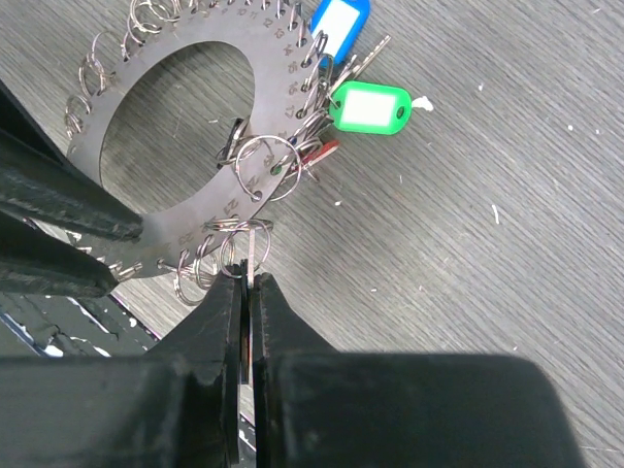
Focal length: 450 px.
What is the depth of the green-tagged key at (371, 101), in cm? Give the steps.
Real size ≈ 2.1 cm
Opposite edges: (366, 132), (374, 83)
Size in the image = √((374 − 366)² + (132 − 83)²) = 50 px
Distance from the camera = focal length × real size / size in the image = 450 × 2.1 / 50 = 18.9 cm
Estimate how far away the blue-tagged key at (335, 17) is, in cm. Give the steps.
Real size ≈ 2.1 cm
Opposite edges: (319, 8), (359, 32)
Size in the image = √((359 − 319)² + (32 − 8)²) = 47 px
Distance from the camera = focal length × real size / size in the image = 450 × 2.1 / 47 = 20.1 cm
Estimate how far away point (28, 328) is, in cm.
27.3
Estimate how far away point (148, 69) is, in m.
0.230
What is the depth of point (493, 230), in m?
0.218
